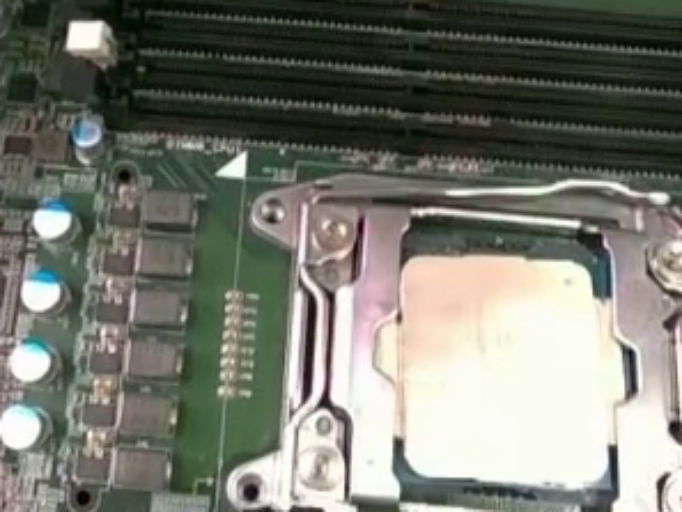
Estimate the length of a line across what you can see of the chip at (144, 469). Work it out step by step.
Actual size ≈ 1.1 cm
Endpoints: (113, 469), (171, 469)
Size in the image = 171 - 113 = 58 px
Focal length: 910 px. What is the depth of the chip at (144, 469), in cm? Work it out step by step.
Depth = focal length · actual size / size in the image = 910 · 1.1 / 58 = 17.3 cm
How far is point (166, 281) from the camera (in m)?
0.187
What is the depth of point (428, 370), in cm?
17.5
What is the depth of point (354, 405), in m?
0.174
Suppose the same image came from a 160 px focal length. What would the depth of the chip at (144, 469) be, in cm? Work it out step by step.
Depth = focal length · actual size / size in the image = 160 · 1.1 / 58 = 3.0 cm
